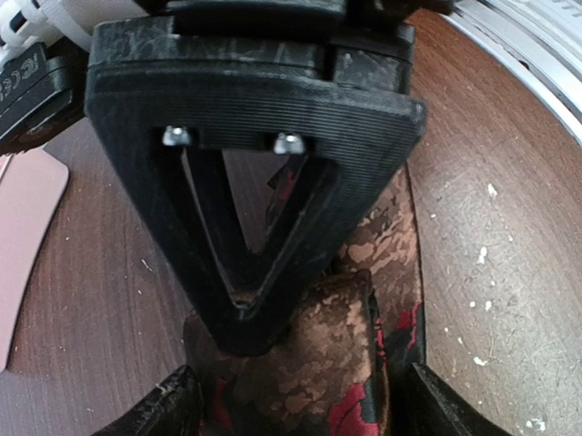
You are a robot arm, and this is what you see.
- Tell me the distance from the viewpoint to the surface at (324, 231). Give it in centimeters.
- approx. 6.5 centimeters
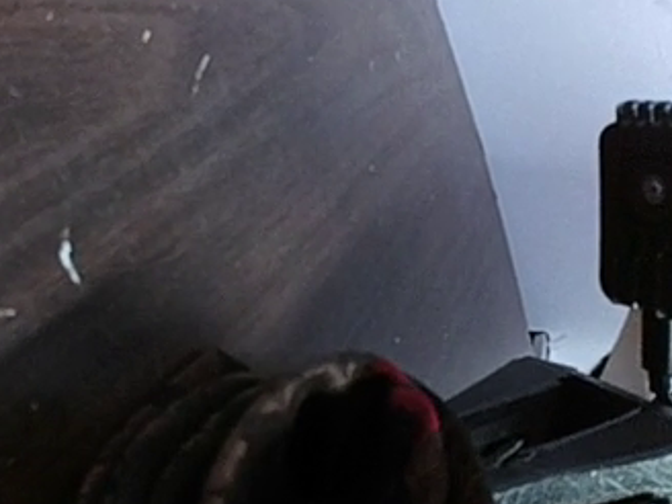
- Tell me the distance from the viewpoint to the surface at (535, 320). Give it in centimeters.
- approx. 58.7 centimeters
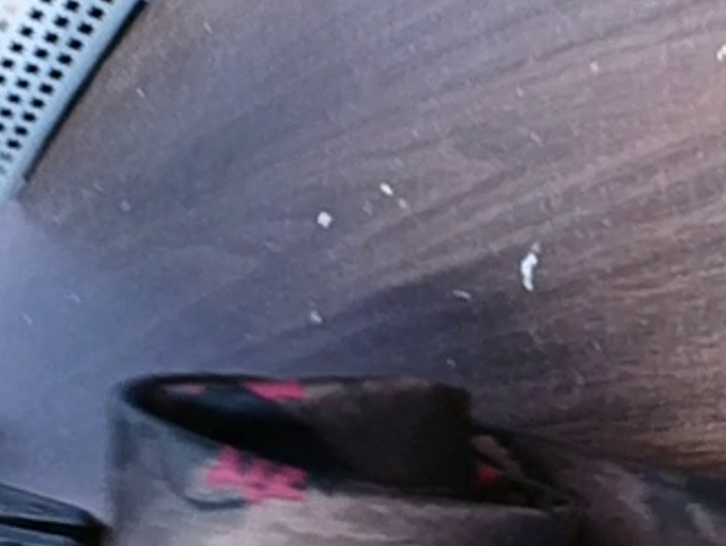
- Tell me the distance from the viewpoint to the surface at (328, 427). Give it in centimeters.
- approx. 10.3 centimeters
